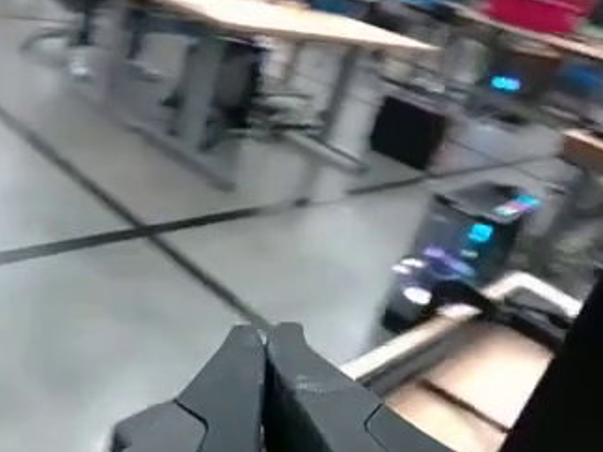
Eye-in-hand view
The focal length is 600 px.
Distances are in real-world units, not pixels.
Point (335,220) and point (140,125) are 4 feet apart.
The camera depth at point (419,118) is 15 feet.
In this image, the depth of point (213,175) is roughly 11 feet.
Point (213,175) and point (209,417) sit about 11 feet from each other.
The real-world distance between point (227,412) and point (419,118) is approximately 15 feet.
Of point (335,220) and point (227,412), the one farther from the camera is point (335,220).
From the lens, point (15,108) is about 11 feet away.
